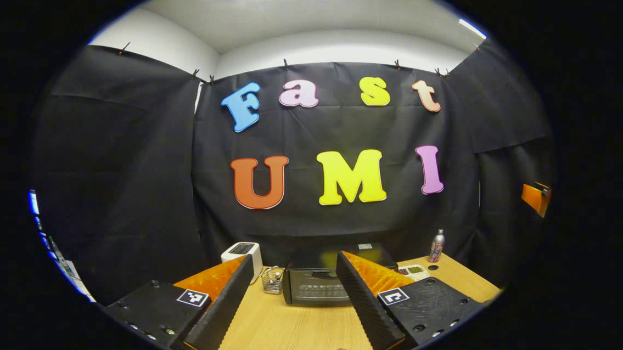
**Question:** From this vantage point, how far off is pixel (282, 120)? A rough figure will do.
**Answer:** 0.90 meters.

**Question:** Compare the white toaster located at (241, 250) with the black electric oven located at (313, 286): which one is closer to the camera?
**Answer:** The black electric oven.

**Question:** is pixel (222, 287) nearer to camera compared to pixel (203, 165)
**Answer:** Yes.

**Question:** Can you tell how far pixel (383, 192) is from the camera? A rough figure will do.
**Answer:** 0.79 meters.

